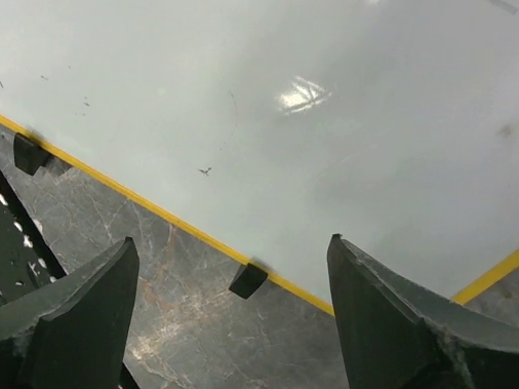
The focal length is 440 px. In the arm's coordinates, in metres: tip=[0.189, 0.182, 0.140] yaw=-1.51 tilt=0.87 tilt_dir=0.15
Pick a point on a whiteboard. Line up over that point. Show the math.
Whiteboard: at (398, 99)
Going straight down, the gripper lands at: (251, 227)
Offset right in the image ≈ 0.056 m
Offset up in the image ≈ 0.052 m
Image right, in the arm's axes = (cos(yaw), sin(yaw)) = (cos(-1.51), sin(-1.51)) = (0.061, -0.998)
Image up, in the arm's axes = (-sin(yaw), cos(yaw)) = (0.998, 0.061)
Move = offset right * image right + offset up * image up = 0.056 * (0.061, -0.998) + 0.052 * (0.998, 0.061) = (0.055, -0.053) m
Goal = tip + move = (0.189, 0.182) + (0.055, -0.053) = (0.244, 0.129) m
Distance to move = sqrt(0.055^2 + (-0.053)^2) = 0.076 m
Lined up already (within 0.02 m)? 0.076 >= 0.02, so no
